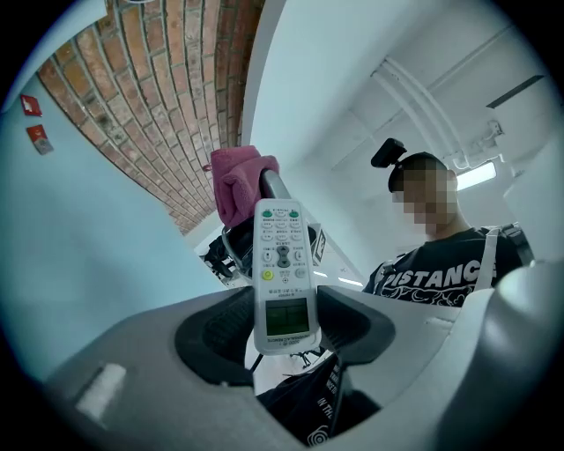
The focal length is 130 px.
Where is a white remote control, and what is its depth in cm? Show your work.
Location: (282, 273)
Opposite edges: (252, 277), (312, 275)
Span in pixels = √((312 − 252)² + (277 − 275)²) = 60 px
Actual span ≈ 4.9 cm
Distance = focal length × actual span ÷ span in pixels = 130 × 4.9 ÷ 60 = 10.6 cm
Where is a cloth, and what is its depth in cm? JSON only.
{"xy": [236, 181], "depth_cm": 11.4}
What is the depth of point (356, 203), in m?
2.507
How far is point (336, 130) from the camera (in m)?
1.897
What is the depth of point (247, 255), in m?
0.166
